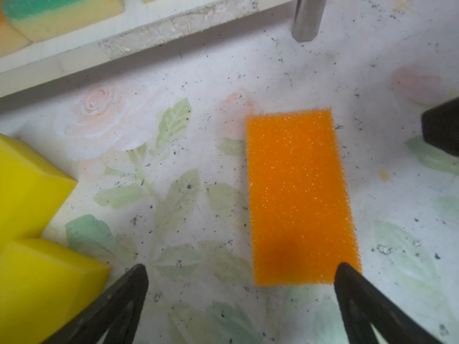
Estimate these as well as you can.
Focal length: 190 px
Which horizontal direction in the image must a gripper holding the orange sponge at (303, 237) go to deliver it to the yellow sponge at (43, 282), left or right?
Left
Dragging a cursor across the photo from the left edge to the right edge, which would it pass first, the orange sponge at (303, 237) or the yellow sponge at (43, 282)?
The yellow sponge
